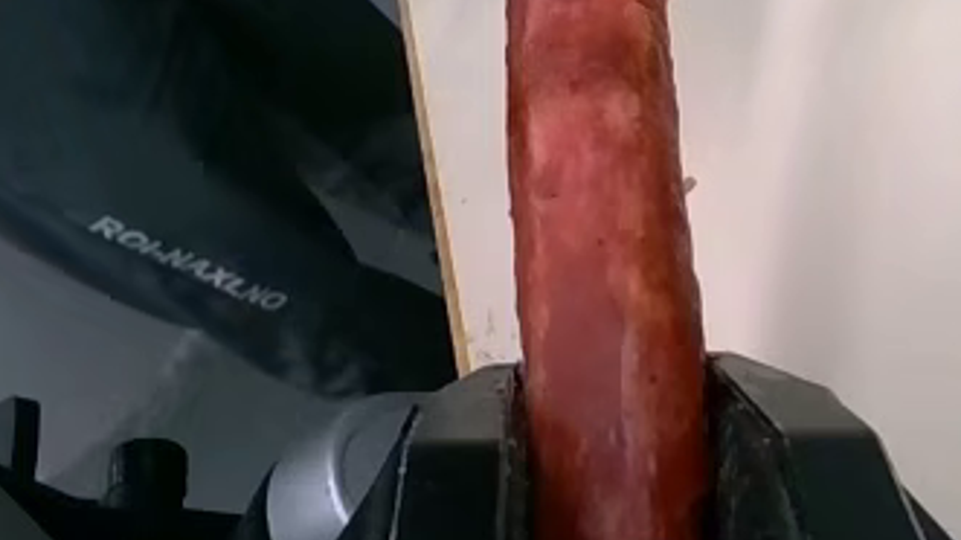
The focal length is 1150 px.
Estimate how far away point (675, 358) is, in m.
0.082
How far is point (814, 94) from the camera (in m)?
0.237
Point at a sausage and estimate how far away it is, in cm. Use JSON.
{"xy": [608, 329], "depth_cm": 8.2}
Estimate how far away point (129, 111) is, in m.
0.670
